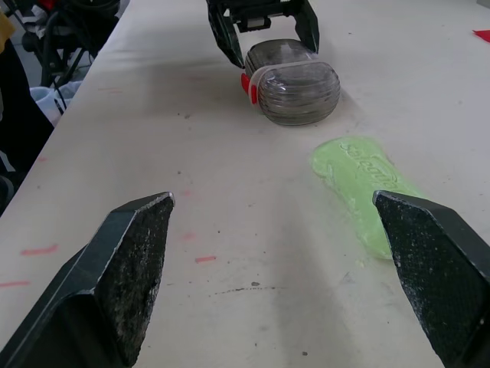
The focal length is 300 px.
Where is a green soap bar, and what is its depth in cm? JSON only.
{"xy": [353, 165], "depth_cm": 18.1}
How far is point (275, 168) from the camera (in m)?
0.229
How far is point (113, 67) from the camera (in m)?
0.375
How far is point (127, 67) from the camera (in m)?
0.370
